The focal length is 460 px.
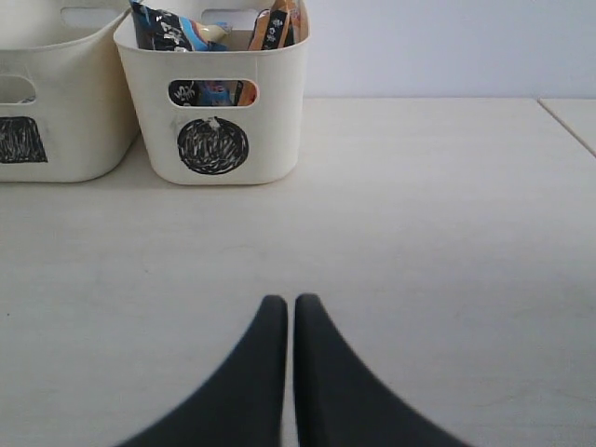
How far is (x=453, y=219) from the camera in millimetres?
436

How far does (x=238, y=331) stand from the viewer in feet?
1.071

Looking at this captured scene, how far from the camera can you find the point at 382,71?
0.645 metres

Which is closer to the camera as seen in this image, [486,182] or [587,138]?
[486,182]

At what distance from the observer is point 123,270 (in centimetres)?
37.7

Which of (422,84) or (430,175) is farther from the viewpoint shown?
(422,84)

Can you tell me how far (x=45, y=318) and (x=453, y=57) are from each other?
1.878 ft

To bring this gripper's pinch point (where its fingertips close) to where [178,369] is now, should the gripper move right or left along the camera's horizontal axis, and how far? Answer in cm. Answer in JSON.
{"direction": "left", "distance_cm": 7.7}

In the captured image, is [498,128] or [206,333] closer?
[206,333]

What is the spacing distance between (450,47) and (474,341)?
44.1 centimetres

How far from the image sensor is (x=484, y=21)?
1.988ft

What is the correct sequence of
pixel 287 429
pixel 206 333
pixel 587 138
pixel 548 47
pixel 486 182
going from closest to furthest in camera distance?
pixel 287 429
pixel 206 333
pixel 486 182
pixel 587 138
pixel 548 47

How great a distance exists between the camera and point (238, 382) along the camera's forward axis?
0.076m

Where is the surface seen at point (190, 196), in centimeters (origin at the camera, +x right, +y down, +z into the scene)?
(-10.7, -0.9, 46.4)

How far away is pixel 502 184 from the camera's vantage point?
0.484 meters

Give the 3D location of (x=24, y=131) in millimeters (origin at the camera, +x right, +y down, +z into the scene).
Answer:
(-254, -68, 433)

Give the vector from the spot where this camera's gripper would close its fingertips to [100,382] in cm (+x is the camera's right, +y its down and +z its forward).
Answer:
(-12.4, 8.1, 17.4)

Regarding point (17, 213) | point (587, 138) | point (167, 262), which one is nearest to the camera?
point (167, 262)

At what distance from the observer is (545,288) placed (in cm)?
36.4

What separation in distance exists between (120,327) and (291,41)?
29.8cm

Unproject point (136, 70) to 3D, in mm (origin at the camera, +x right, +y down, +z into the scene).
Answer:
(-138, -116, 397)

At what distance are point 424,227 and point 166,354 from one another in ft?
0.814

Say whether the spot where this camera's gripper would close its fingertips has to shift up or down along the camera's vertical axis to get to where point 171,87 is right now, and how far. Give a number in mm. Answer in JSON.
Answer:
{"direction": "up", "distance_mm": 135}

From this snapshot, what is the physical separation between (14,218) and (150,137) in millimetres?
145

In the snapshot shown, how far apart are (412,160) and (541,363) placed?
268 mm

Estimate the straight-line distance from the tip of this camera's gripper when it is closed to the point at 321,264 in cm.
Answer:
26.5

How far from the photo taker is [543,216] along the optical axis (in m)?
0.441
